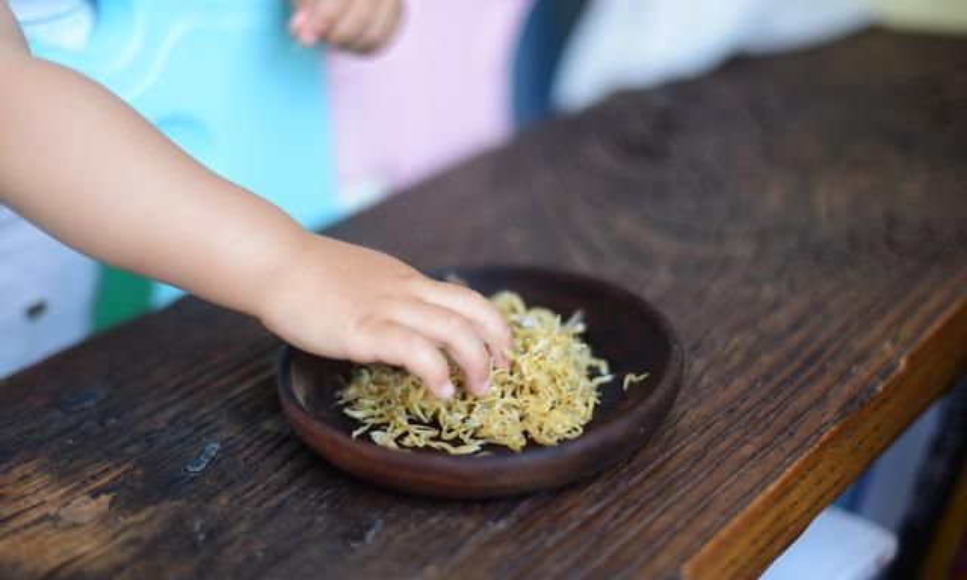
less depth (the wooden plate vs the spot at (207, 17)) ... The wooden plate.
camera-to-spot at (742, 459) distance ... 64.1 cm.
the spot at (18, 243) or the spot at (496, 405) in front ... The spot at (496, 405).
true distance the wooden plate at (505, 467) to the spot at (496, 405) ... 4.6 cm.
